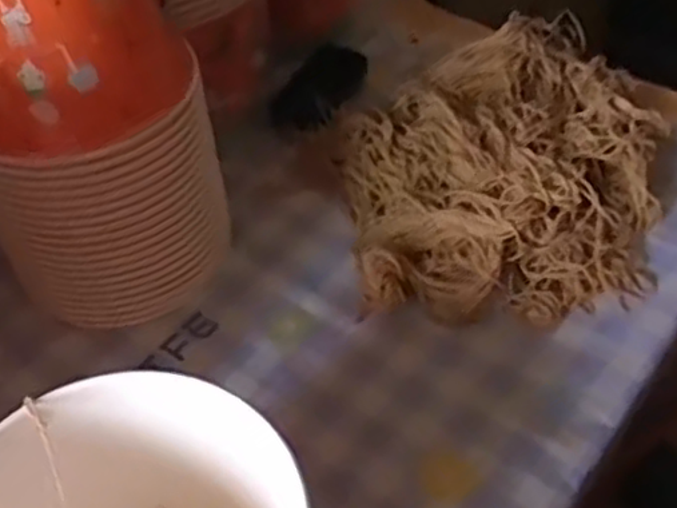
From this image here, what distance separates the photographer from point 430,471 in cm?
52.1

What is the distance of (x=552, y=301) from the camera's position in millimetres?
609

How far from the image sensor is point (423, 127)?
65.5 centimetres

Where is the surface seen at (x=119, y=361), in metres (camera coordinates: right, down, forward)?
(-0.155, 0.077, 0.602)

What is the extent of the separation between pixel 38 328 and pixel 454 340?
0.305 m

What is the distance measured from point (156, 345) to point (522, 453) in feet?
0.878

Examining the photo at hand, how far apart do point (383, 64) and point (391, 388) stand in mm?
394

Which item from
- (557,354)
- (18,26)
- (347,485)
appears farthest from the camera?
(557,354)

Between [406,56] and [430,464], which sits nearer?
[430,464]

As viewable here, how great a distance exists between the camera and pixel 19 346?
2.005 ft

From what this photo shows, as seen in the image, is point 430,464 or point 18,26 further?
point 430,464

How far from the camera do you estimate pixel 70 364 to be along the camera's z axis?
0.600 m

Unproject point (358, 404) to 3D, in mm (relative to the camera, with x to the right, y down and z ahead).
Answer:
(14, 101, 563)

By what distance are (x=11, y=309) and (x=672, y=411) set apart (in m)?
0.805

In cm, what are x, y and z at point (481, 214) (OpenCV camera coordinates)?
(10.3, -2.7, 60.8)

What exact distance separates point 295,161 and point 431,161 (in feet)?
0.444

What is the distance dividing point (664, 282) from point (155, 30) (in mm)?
402

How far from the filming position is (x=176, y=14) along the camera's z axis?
0.618 m

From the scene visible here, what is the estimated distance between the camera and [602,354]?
57.9cm

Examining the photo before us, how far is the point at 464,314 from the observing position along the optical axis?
0.602 m

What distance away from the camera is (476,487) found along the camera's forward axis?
51.1 centimetres

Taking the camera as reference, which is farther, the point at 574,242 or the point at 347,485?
the point at 574,242

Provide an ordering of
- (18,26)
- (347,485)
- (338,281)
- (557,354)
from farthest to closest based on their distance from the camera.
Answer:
(338,281), (557,354), (347,485), (18,26)
